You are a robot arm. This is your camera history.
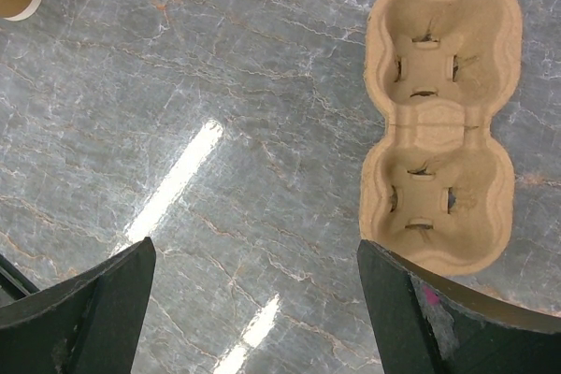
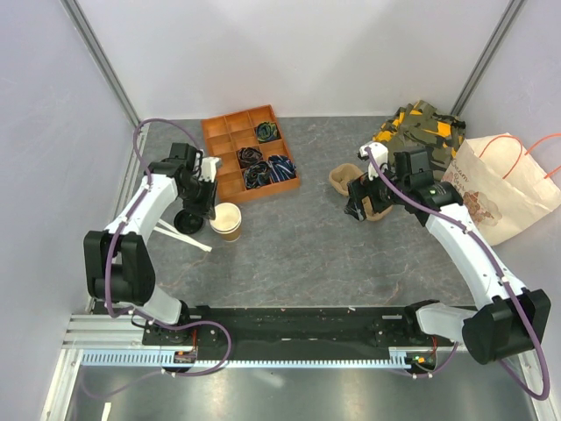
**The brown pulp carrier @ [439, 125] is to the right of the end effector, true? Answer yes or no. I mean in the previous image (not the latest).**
Yes

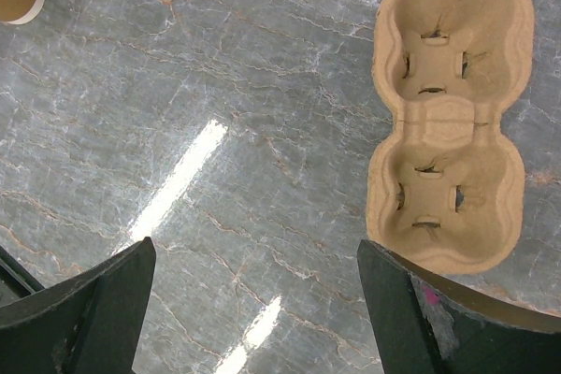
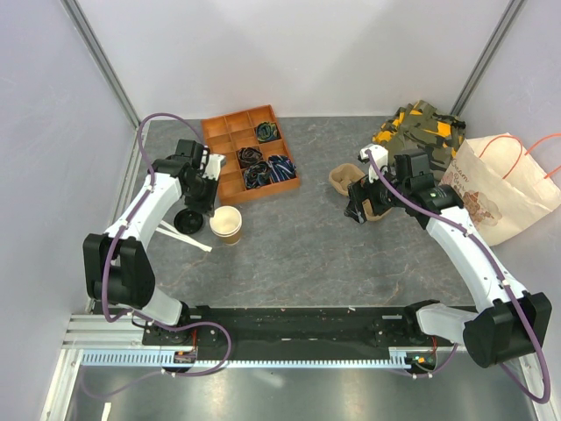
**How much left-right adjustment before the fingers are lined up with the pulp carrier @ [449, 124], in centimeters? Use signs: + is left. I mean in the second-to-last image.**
-13.6

